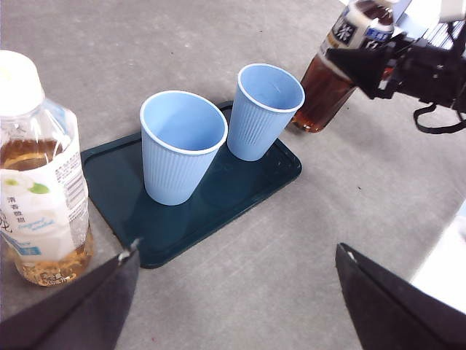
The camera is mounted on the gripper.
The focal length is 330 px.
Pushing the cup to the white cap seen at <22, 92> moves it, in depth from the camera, closer
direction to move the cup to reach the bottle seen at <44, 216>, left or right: left
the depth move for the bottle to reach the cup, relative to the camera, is farther
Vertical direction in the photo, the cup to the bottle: down.
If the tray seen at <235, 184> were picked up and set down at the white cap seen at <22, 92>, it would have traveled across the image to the left.
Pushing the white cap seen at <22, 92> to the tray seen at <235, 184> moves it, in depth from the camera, farther
